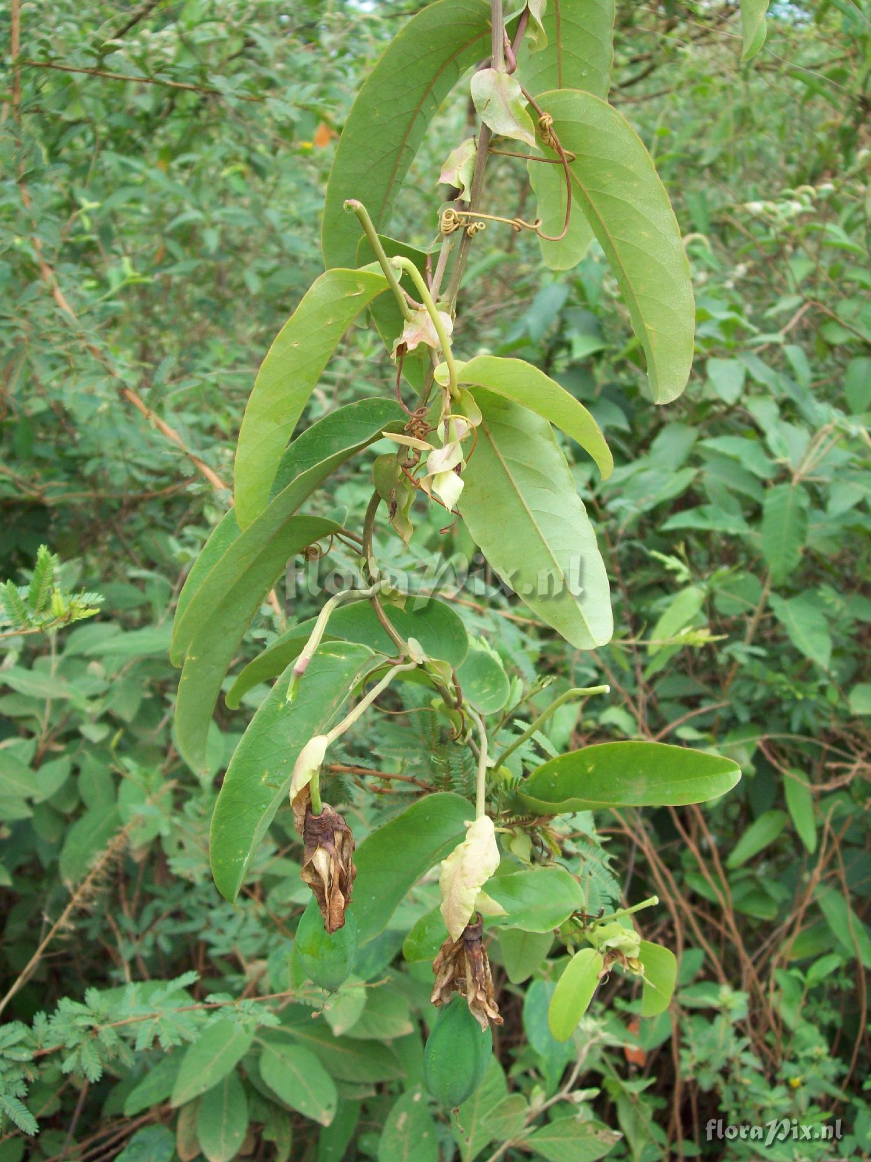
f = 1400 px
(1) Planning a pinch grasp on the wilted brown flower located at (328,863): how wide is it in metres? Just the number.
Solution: 0.016
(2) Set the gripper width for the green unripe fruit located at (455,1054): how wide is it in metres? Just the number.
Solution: 0.022
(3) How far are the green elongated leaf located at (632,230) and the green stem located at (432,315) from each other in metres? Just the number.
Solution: 0.099
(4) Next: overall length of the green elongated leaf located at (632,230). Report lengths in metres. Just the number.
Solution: 0.111
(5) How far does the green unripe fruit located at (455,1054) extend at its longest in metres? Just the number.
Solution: 0.037
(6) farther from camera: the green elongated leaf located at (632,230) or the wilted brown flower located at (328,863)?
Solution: green elongated leaf
